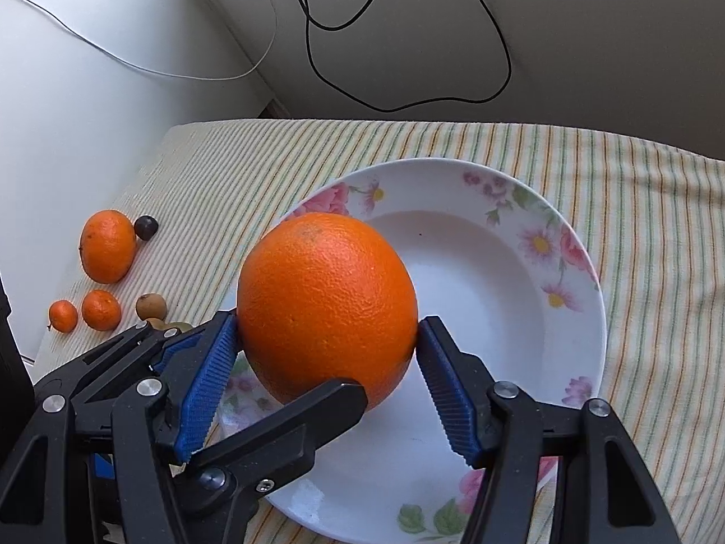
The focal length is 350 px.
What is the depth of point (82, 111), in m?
0.359
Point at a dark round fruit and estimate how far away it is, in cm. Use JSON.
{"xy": [144, 228], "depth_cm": 30.9}
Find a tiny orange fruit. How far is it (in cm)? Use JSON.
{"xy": [101, 312], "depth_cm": 25.4}
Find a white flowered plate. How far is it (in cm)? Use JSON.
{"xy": [493, 261], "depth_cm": 14.4}
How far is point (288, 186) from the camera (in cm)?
25.5
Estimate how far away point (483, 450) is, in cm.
5.9
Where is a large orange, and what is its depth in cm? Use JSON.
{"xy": [325, 294], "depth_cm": 9.6}
